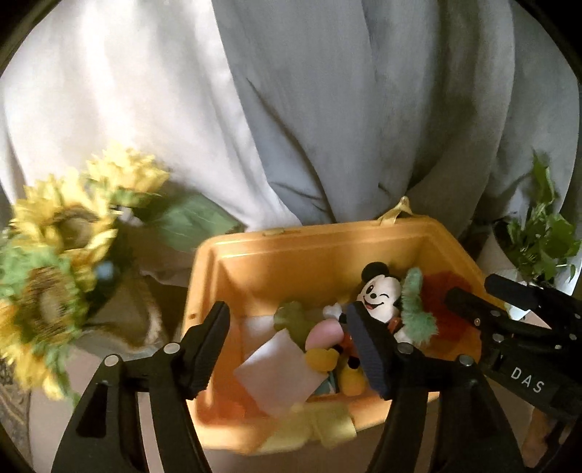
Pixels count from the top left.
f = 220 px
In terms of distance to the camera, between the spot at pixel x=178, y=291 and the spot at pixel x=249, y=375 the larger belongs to the spot at pixel x=178, y=291.
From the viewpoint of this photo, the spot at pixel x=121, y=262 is 6.3 in away.
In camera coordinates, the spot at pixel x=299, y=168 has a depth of 11.2 in.
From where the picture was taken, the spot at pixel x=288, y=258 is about 9.4 in away.
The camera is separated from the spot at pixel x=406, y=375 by 2.4 in.
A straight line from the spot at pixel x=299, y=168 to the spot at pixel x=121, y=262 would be 9.4 in long.
